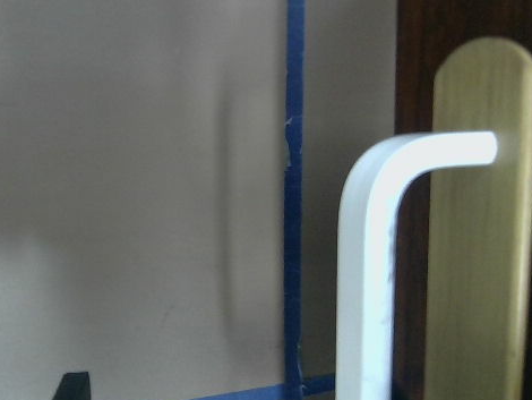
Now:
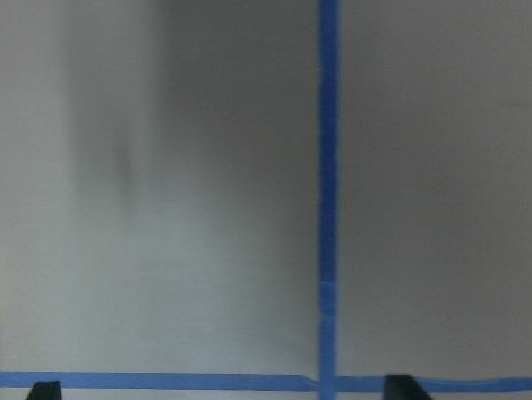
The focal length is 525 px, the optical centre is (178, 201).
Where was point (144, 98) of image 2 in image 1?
out of view
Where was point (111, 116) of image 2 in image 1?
out of view
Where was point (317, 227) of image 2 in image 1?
out of view
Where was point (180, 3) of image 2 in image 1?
out of view
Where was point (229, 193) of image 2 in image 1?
out of view
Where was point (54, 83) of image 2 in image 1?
out of view
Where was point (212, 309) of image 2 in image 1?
out of view
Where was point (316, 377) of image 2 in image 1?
out of view
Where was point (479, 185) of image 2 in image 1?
out of view
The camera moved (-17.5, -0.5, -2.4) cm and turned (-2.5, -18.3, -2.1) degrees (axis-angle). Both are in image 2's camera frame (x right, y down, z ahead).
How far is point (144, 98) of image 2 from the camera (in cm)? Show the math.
Match in image 1: out of view, so can't triangulate
Depth ≈ 27.8 cm
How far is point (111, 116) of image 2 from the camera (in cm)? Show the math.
Match in image 1: out of view, so can't triangulate
Depth ≈ 28.1 cm
